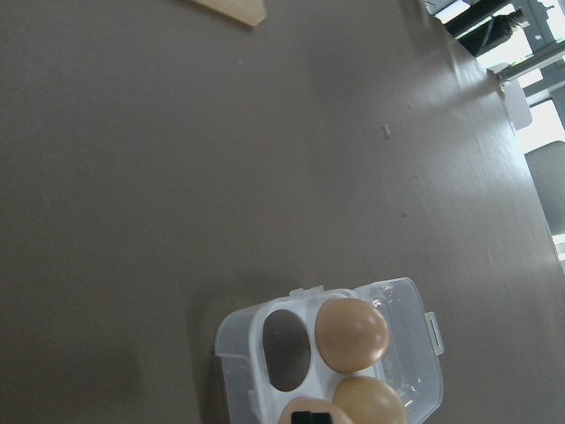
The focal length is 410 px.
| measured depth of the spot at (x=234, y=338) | 8.4 in |
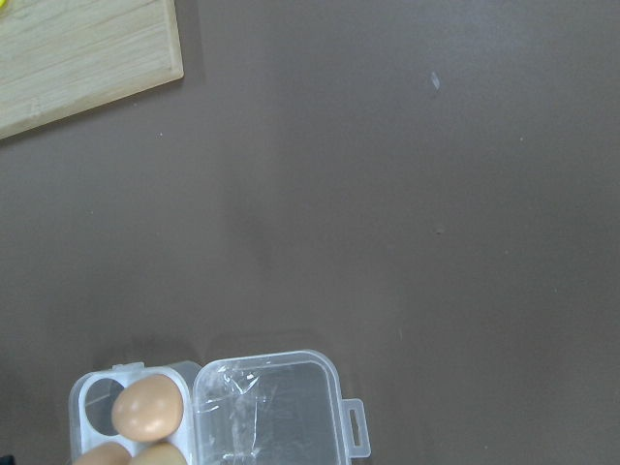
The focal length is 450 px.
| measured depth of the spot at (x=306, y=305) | 12.8 in |
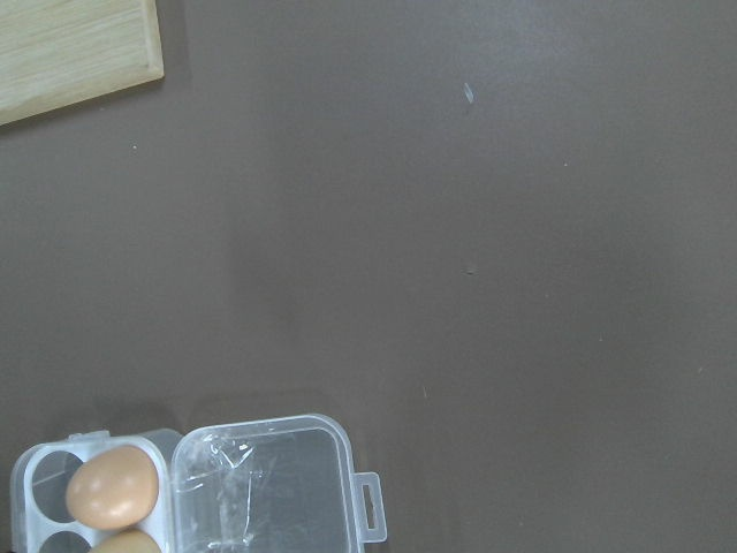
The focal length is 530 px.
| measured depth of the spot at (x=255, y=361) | 12.9 in |
